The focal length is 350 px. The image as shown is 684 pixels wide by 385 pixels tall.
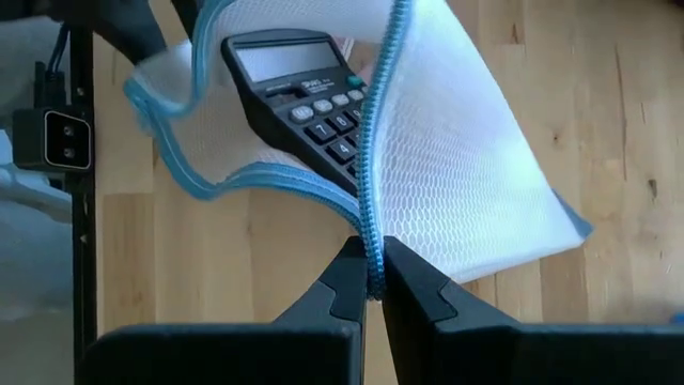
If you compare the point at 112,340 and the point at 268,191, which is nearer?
the point at 112,340

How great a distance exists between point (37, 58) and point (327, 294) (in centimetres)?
38.3

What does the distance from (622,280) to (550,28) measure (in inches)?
9.68

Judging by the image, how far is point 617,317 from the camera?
1.040 feet

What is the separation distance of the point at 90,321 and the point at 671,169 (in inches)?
21.73

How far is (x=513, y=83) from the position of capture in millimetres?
323

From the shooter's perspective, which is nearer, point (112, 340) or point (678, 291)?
point (112, 340)

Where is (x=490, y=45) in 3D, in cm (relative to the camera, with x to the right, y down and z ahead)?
(14.0, -14.0, 32.3)

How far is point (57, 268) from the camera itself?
0.31 metres

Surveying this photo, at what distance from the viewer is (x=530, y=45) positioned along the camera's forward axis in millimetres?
325

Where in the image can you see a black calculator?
(305,96)

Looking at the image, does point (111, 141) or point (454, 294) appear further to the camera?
point (111, 141)

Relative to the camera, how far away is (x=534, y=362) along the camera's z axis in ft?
0.11

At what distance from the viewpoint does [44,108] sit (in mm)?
263

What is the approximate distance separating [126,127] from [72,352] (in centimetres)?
20.5

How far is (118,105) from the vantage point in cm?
31.2

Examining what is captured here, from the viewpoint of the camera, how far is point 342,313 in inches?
2.40

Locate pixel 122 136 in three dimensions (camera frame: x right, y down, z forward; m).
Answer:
(-0.198, -0.052, 0.312)
